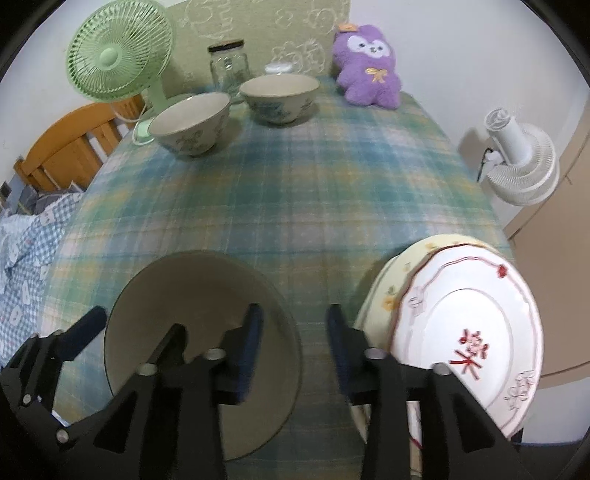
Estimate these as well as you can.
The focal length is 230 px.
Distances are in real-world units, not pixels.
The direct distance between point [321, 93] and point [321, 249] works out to 38.0 centimetres.
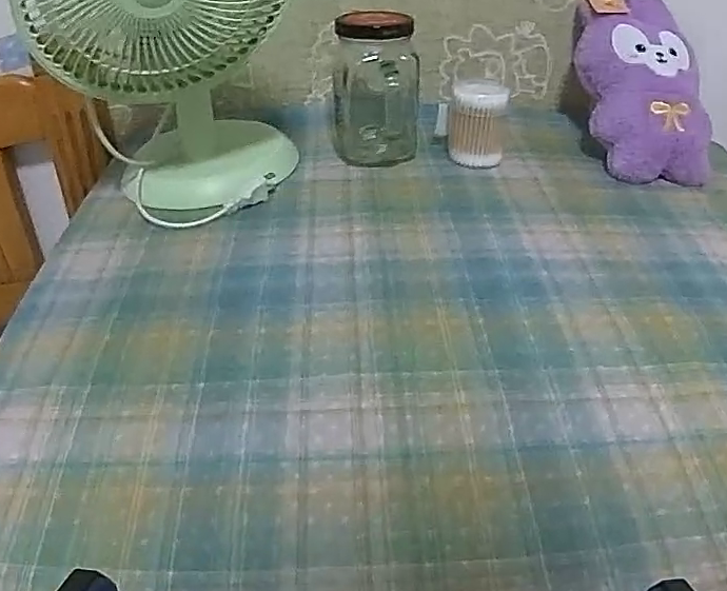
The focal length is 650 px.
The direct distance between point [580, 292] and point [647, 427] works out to 13.1 centimetres.
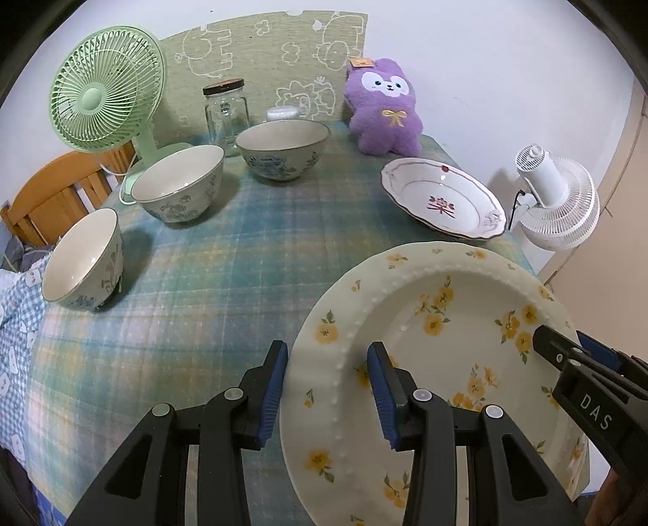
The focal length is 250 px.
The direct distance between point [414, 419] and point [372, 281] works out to 8.2 centimetres.
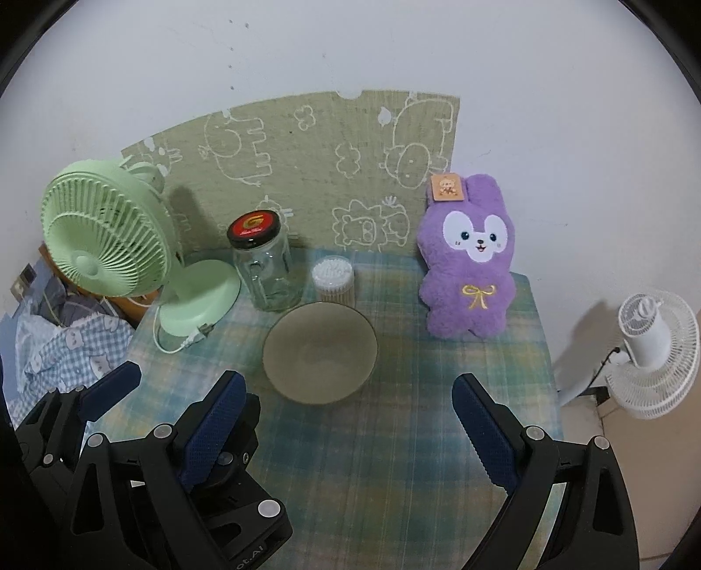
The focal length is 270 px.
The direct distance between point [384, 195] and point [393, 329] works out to 19.7 centimetres.
